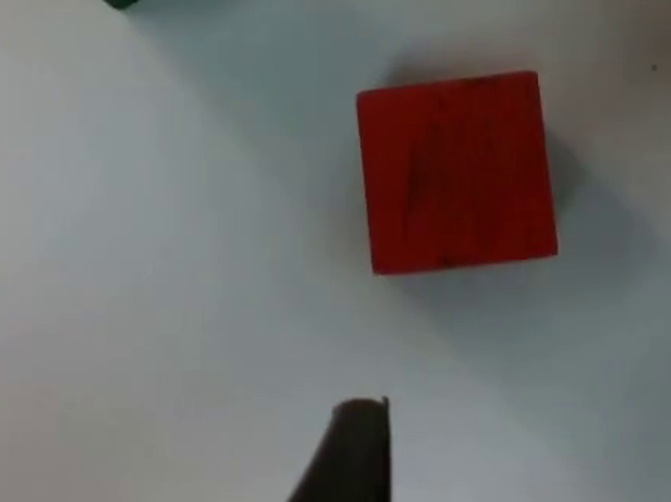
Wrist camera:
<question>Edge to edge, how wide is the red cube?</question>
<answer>Probably around 47 millimetres.</answer>
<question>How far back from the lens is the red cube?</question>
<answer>244 millimetres, roughly.</answer>
